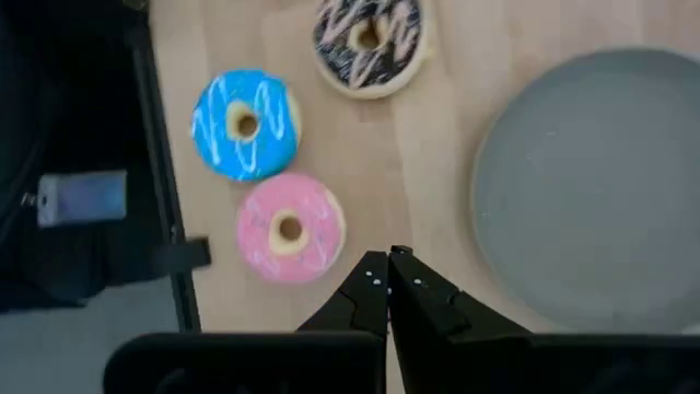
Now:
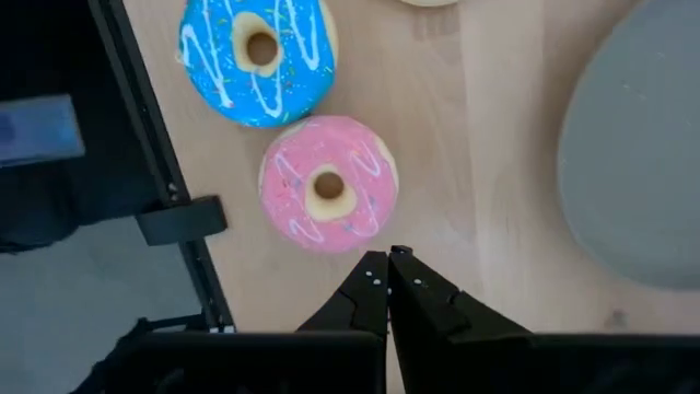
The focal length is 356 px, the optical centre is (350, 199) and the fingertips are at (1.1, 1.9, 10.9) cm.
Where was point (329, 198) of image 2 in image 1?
[291, 239]
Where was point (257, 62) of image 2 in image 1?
[243, 135]
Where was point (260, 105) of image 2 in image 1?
[240, 163]
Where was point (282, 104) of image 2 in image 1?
[256, 162]
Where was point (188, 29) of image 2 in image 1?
[198, 112]
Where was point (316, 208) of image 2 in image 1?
[277, 244]
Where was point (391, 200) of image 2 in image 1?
[337, 240]
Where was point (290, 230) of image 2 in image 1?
[254, 260]
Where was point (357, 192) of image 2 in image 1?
[309, 231]
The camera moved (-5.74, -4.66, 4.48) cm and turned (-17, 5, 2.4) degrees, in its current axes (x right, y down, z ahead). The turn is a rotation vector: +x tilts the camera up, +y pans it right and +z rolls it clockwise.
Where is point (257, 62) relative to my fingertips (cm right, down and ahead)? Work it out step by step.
Match in image 1: (243, 135)
Lens distortion: small
Without the rotation = (243, 135) rotated by (17, -5, -2.4) degrees = (189, 18)
Parallax in x = 189 − 257 = -68 px
Pixels from centre = 189 − 350 = -161 px
Depth = (focal length × move right − pixels from centre × move ahead) ÷ parallax = (356 × (-5.74) − (-161) × 4.48) ÷ (-68) = (-2043.44 − (-721.28)) ÷ (-68) = -1322.16 ÷ (-68) = 19.4 cm
Right of the camera = (x − centre x) × depth ÷ focal length = (257 − 350) × 19.4 ÷ 356 = -5.1 cm
Down from the camera = (y − centre y) × depth ÷ focal length = (62 − 199) × 19.4 ÷ 356 = -7.5 cm
Offset = (right, down, depth) − fingertips = (-5.1, -7.5, 19.4) − (1.1, 1.9, 10.9) = (-6.2, -9.4, 8.5) cm
Between the fingers? no
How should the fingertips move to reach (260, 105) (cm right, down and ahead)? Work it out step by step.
Match in image 1: (240, 163)
Lens distortion: small
Without the rotation = (240, 163) rotated by (17, -5, -2.4) degrees = (190, 52)
Parallax in x = 190 − 260 = -70 px
Pixels from centre = 190 − 350 = -160 px
Depth = (focal length × move right − pixels from centre × move ahead) ÷ parallax = (356 × (-5.74) − (-160) × 4.48) ÷ (-70) = (-2043.44 − (-716.8)) ÷ (-70) = -1326.64 ÷ (-70) = 19.0 cm
Right of the camera = (x − centre x) × depth ÷ focal length = (260 − 350) × 19.0 ÷ 356 = -4.8 cm
Down from the camera = (y − centre y) × depth ÷ focal length = (105 − 199) × 19.0 ÷ 356 = -5.0 cm
Offset = (right, down, depth) − fingertips = (-4.8, -5.0, 19.0) − (1.1, 1.9, 10.9) = (-5.9, -6.9, 8.1) cm
Between the fingers? no
